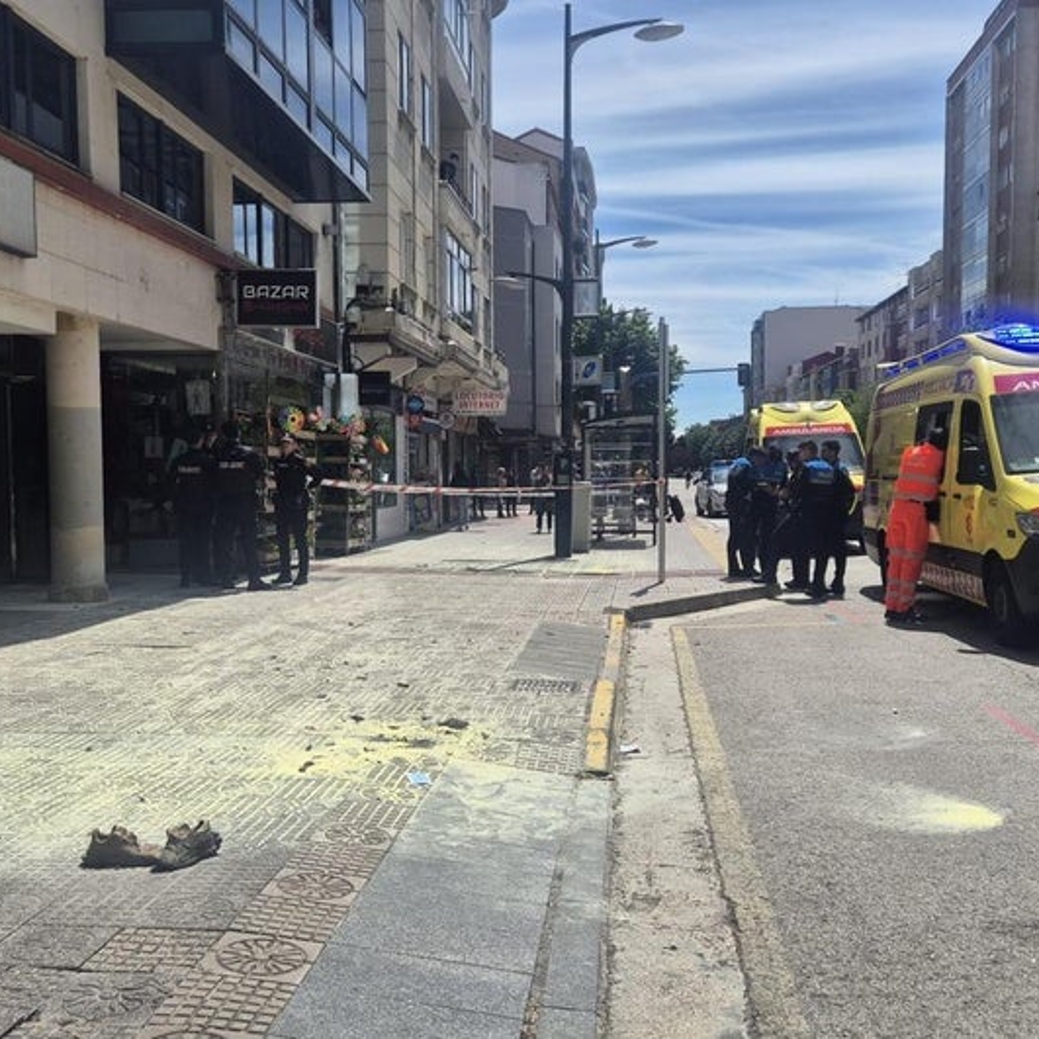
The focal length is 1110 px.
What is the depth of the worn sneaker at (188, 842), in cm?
420.3
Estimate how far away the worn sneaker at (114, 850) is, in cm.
412.5
